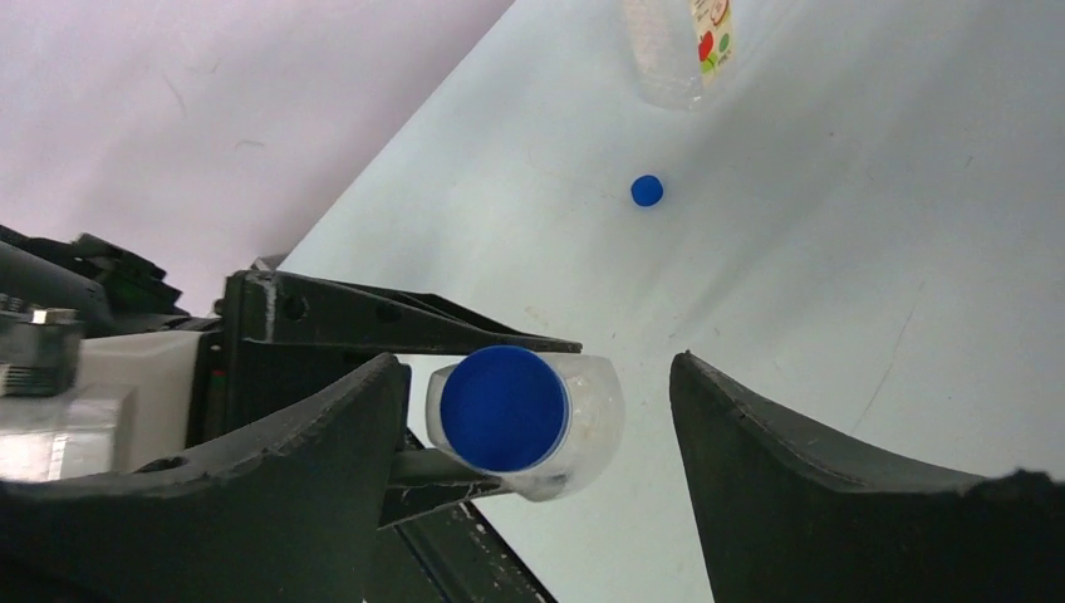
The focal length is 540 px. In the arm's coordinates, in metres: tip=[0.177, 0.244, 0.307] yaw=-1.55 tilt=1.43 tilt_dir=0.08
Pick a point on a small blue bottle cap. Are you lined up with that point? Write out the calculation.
Small blue bottle cap: pixel (648, 191)
Where the gripper would land if it went straight down: (719, 520)
Error right in the picture ≈ -0.014 m
Error up in the picture ≈ 0.302 m
Picture right, in the arm's axes = (cos(yaw), sin(yaw)) = (cos(-1.55), sin(-1.55)) = (0.021, -1.000)
Picture up, in the arm's axes = (-sin(yaw), cos(yaw)) = (1.000, 0.021)
Move = error right * picture right + error up * picture up = -0.014 * (0.021, -1.000) + 0.302 * (1.000, 0.021) = (0.302, 0.020) m
Target = tip + move = (0.177, 0.244) + (0.302, 0.020) = (0.479, 0.264) m
Length of the move = sqrt(0.302^2 + 0.020^2) = 0.303 m
Lined up (within 0.02 m)? 0.303 >= 0.02, so no
